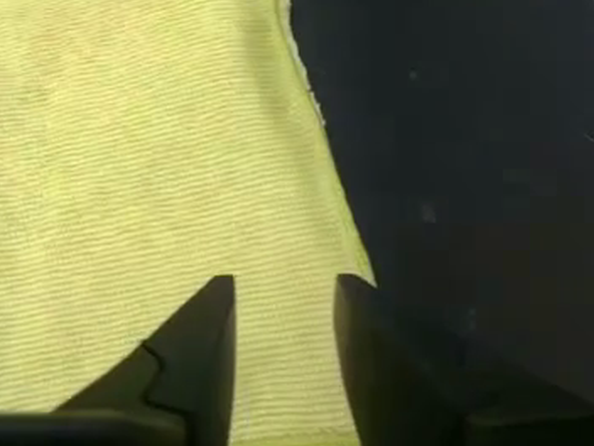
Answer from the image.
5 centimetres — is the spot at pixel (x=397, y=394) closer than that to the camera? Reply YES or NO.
NO

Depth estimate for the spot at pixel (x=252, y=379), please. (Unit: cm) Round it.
approximately 15 centimetres

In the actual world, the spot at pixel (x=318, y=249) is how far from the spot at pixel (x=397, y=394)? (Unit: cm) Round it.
approximately 9 centimetres

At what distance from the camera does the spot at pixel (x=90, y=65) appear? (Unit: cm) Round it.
approximately 18 centimetres

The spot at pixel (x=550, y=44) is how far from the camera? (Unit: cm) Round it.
approximately 19 centimetres

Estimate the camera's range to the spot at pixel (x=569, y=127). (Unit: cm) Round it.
approximately 18 centimetres

